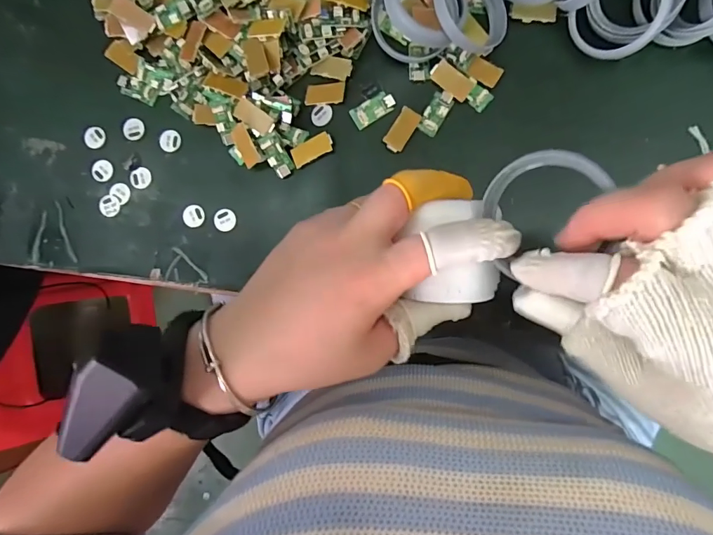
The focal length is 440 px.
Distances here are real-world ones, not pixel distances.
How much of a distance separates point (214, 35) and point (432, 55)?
6.50 inches

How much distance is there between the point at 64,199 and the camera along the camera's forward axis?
363mm

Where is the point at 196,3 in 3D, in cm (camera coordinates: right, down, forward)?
(-11.8, -19.5, 32.6)

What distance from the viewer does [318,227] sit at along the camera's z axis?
228mm

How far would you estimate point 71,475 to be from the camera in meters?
0.238

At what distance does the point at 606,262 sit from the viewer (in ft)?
0.528

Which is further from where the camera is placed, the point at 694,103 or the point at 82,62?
the point at 82,62

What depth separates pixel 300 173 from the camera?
328 millimetres

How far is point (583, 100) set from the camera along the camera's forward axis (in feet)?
0.993

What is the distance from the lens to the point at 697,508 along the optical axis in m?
0.177

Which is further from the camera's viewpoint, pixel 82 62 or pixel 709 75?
pixel 82 62

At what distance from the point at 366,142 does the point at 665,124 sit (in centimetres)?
21.0

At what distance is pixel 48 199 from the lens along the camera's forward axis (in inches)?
14.36

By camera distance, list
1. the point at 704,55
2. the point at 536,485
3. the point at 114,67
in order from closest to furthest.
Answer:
the point at 536,485 → the point at 704,55 → the point at 114,67

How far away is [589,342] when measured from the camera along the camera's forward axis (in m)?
0.186

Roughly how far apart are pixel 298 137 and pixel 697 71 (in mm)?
283

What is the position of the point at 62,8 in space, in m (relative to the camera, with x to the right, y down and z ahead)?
(-0.246, -0.216, 0.372)

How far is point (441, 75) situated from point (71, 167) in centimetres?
30.0

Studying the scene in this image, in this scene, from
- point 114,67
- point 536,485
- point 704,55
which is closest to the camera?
point 536,485

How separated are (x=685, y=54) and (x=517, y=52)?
114mm

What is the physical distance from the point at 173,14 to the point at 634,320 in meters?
0.366

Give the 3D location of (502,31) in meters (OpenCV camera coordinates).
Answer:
(0.104, -0.168, 0.306)

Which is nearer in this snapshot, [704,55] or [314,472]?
[314,472]
